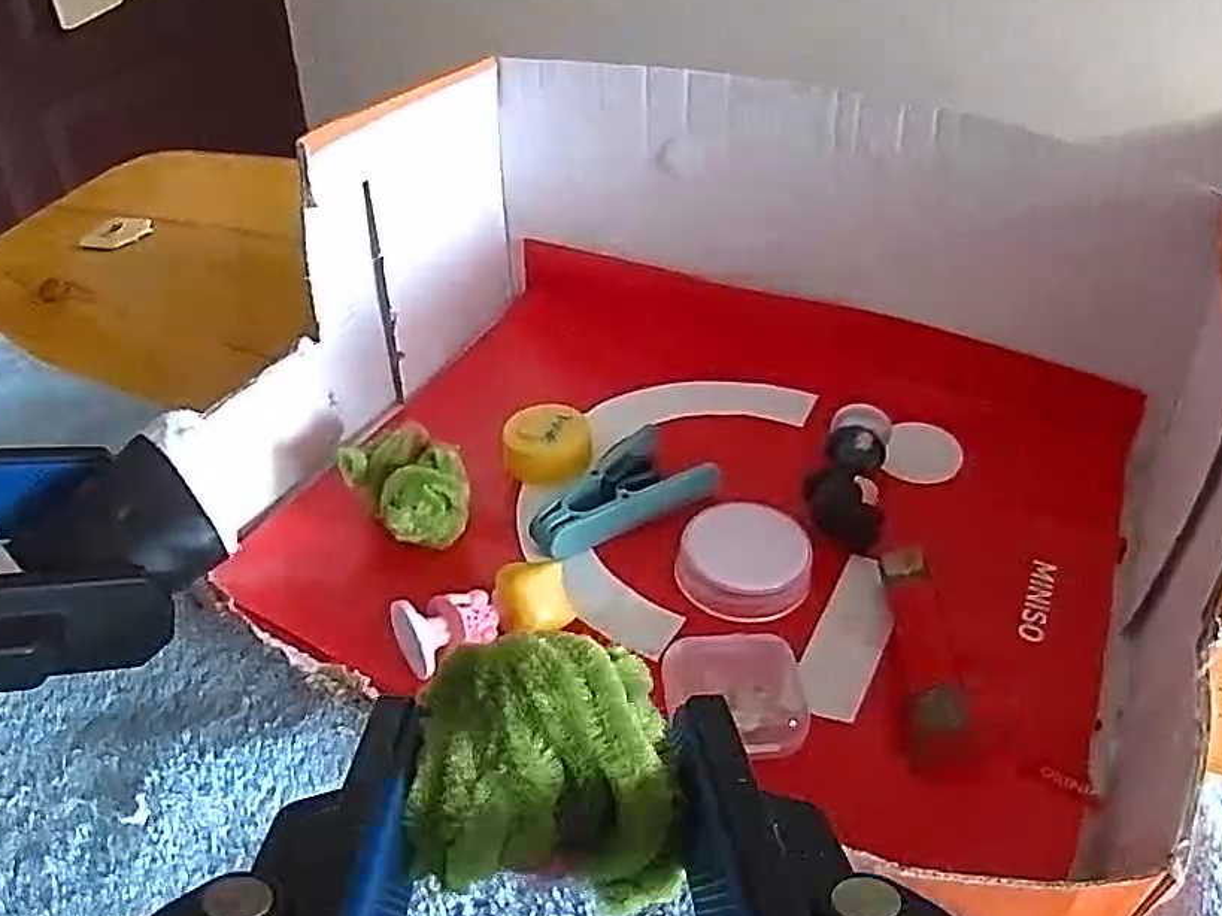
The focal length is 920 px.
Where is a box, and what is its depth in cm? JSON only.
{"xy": [778, 163], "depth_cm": 30.4}
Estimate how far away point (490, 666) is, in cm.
10.6
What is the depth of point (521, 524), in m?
0.286
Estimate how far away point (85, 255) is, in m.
0.506
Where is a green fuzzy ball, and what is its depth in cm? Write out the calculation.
Pixel: (537, 760)
Edges: (418, 755), (678, 783)
Size in pixels = sqrt((678 - 418)**2 + (783 - 755)**2) = 262 px
Real size ~ 3.0 cm
Distance from the camera = focal length * real size / size in pixels = 920 * 3.0 / 262 = 10.5 cm
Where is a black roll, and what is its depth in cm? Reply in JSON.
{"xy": [170, 510], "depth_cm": 14.6}
